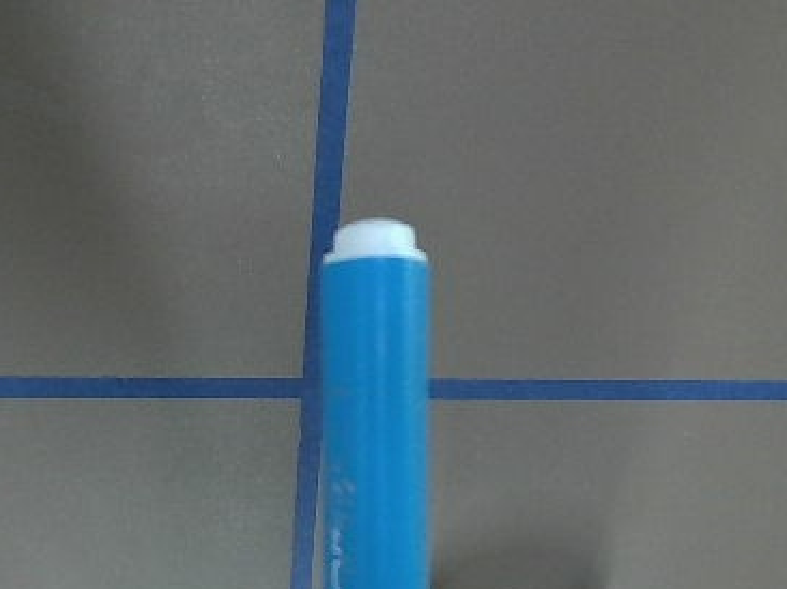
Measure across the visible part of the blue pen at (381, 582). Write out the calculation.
Physical span ≈ 1.2 cm
Edge pixels: (325, 582), (426, 582)
Apparent span = 426 - 325 = 101 px
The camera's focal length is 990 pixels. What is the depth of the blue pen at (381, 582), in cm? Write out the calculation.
Distance = focal length × physical span / apparent span = 990 × 1.2 / 101 = 11.8 cm
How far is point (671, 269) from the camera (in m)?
0.39
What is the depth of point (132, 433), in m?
0.42
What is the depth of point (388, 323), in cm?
11.5
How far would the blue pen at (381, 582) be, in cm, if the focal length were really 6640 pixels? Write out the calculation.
Distance = focal length × physical span / apparent span = 6640 × 1.2 / 101 = 78.9 cm
